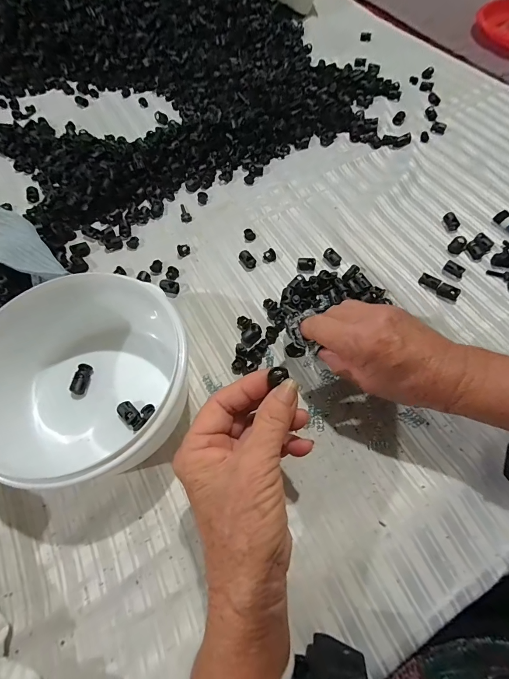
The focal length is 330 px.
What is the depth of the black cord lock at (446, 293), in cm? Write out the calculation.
Edge pixels: (437, 287), (458, 297)
Actual span: about 2.4 cm
Apparent span = sqrt((458 - 437)^2 + (297 - 287)^2) = 23 px
Depth = focal length * actual span / apparent span = 330 * 2.4 / 23 = 34.4 cm
